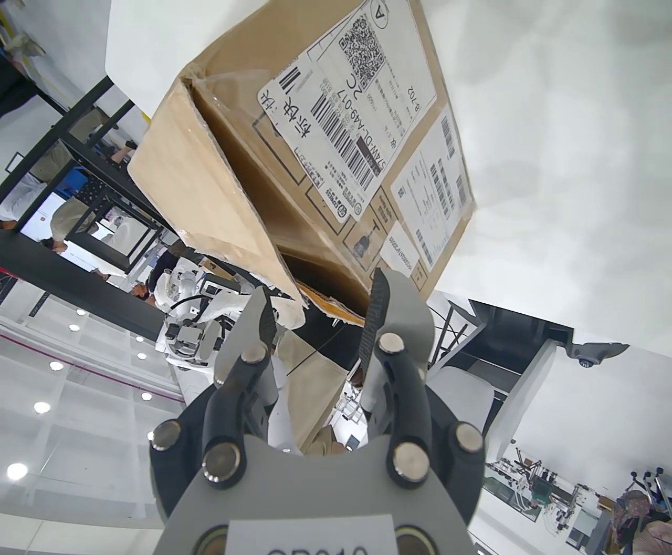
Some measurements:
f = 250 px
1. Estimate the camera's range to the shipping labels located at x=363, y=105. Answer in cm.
about 13.9 centimeters
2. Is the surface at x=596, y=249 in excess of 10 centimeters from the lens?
yep
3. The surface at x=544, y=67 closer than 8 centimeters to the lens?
nope
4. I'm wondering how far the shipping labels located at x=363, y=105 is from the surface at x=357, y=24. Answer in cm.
about 3.9 centimeters
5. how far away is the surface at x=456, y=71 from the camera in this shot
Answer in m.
about 0.173 meters
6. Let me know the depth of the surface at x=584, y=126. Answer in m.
about 0.153 meters
